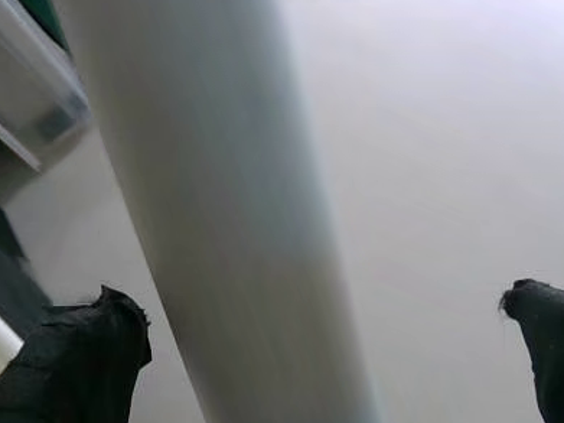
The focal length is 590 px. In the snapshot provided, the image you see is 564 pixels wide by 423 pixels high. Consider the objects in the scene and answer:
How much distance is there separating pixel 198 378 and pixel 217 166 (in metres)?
0.038

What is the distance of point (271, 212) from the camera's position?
0.267 ft

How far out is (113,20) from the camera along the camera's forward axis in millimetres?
71

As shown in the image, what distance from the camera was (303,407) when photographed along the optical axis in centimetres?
9.2

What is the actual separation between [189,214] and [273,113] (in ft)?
0.058

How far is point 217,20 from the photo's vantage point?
0.236 ft

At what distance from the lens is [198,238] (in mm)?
83

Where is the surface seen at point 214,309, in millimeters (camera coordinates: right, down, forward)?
(-10, 15, 87)

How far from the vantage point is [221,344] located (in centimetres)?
8.8

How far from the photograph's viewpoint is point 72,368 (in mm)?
73

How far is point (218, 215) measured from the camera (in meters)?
0.081

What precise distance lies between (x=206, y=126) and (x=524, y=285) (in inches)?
2.49

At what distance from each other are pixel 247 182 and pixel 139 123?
16 mm

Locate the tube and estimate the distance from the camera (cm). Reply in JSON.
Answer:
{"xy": [243, 272], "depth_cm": 8.4}

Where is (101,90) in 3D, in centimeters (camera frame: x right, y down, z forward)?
(-2.3, -1.5, 7.6)
